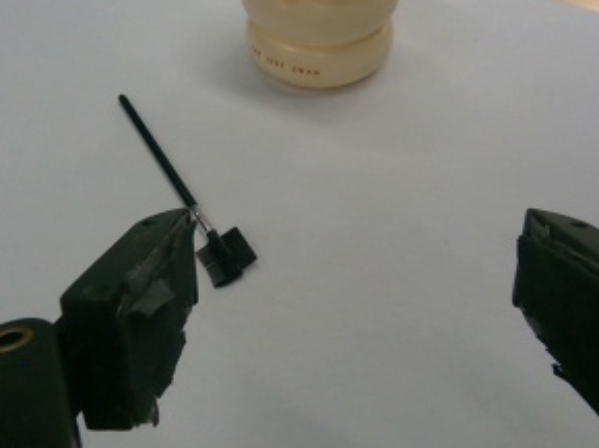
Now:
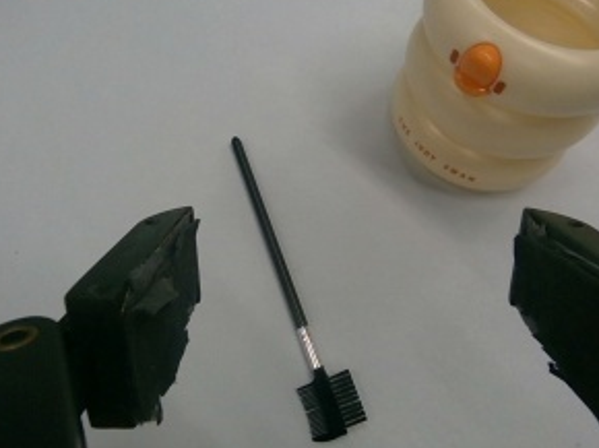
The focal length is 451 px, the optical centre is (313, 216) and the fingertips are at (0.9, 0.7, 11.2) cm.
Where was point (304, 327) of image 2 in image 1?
[194, 205]
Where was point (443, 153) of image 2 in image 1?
[289, 58]
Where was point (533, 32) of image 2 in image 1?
out of view
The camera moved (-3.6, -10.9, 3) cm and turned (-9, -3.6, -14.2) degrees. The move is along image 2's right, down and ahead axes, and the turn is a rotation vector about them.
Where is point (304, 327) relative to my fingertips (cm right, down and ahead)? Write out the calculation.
Same point in image 1: (194, 205)
Lens distortion: small
Without the rotation = (194, 205) rotated by (9, 3.6, 14.2) degrees = (237, 109)
Disparity in y = 109 - 327 = -218 px
Pixels from centre = 109 - 216 = -107 px
Depth = (focal length * move down - pixels from centre * move ahead) / disparity = (451 * (-10.9) - (-107) * 3) / (-218) = (-4915.9 - (-321)) / (-218) = -4594.9 / (-218) = 21.1 cm
Right of the camera = (x - centre x) * depth / focal length = (304 - 313) * 21.1 / 451 = -0.4 cm
Down from the camera = (y - centre y) * depth / focal length = (327 - 216) * 21.1 / 451 = 5.2 cm
From the fingertips = (right, down, depth) - fingertips = (-0.4, 5.2, 21.1) - (0.9, 0.7, 11.2) = (-1.3, 4.5, 9.9) cm
Is that point where the fingertips would close? no
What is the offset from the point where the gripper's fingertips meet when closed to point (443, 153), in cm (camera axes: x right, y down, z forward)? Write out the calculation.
Same point in image 1: (289, 58)
Lens distortion: small
Without the rotation = (289, 58) rotated by (9, 3.6, 14.2) degrees = (368, -24)
Disparity in y = -24 - 153 = -177 px
Pixels from centre = -24 - 216 = -240 px
Depth = (focal length * move down - pixels from centre * move ahead) / disparity = (451 * (-10.9) - (-240) * 3) / (-177) = (-4915.9 - (-720)) / (-177) = -4195.9 / (-177) = 23.7 cm
Right of the camera = (x - centre x) * depth / focal length = (443 - 313) * 23.7 / 451 = 6.8 cm
Down from the camera = (y - centre y) * depth / focal length = (153 - 216) * 23.7 / 451 = -3.3 cm
From the fingertips = (right, down, depth) - fingertips = (6.8, -3.3, 23.7) - (0.9, 0.7, 11.2) = (5.9, -4.0, 12.5) cm
Is that point where the fingertips would close? no
